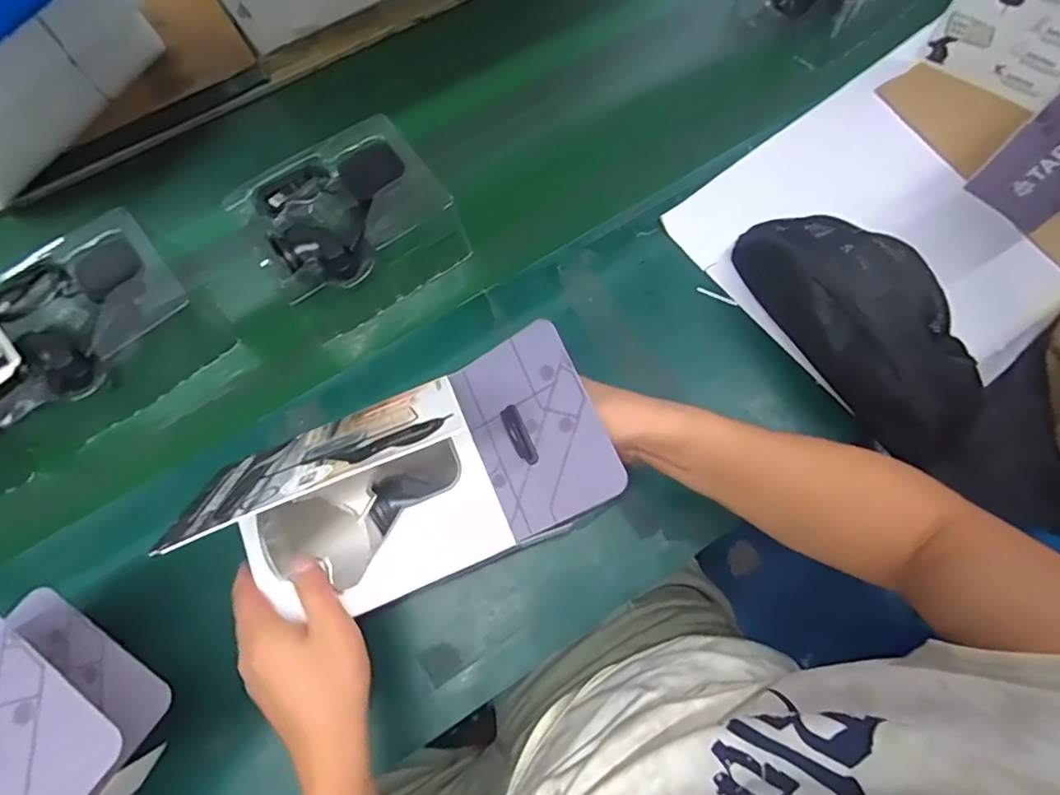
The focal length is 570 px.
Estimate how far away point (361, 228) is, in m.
0.56
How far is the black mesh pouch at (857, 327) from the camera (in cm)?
54.5
